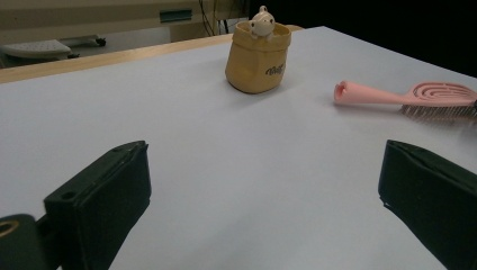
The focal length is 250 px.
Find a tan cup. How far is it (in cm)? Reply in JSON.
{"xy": [257, 55], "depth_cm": 30.1}
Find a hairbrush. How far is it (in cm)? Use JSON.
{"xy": [435, 100], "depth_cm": 31.2}
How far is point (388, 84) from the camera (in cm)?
41.1
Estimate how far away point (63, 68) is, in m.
0.367
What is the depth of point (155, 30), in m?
2.194
